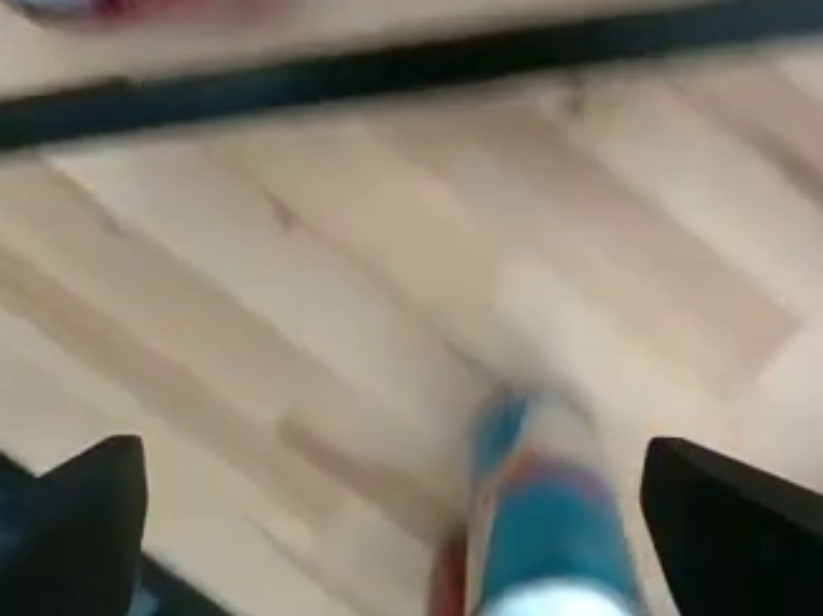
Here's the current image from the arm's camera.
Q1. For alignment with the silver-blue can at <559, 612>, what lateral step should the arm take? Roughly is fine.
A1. 5 cm to the right.

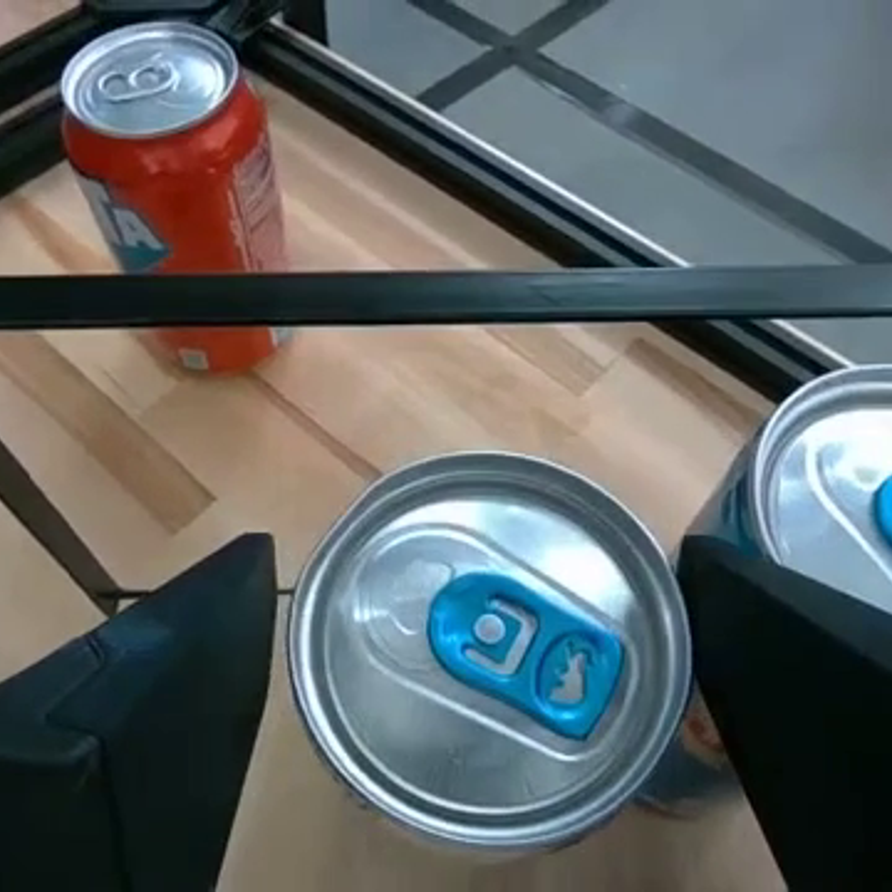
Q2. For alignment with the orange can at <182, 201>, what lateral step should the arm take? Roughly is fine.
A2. 9 cm to the left.

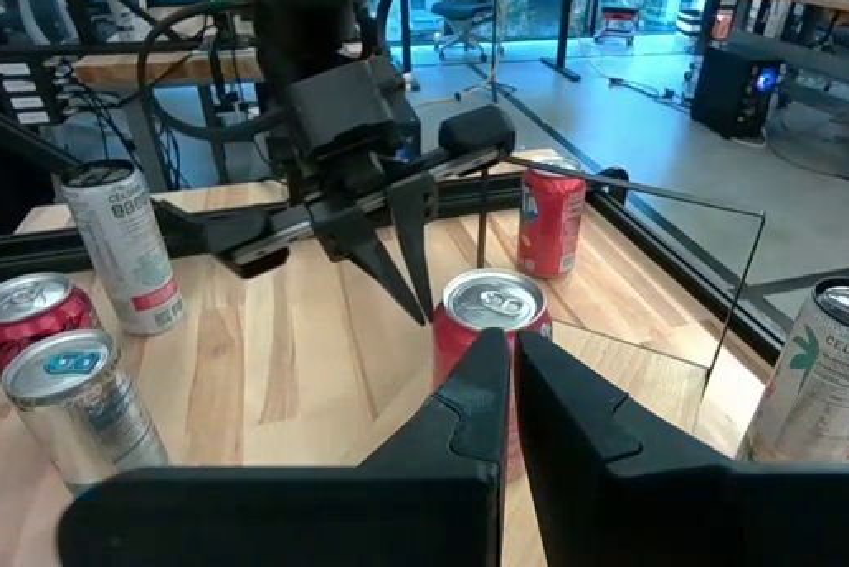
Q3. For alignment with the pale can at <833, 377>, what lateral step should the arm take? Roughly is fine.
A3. 20 cm to the right.

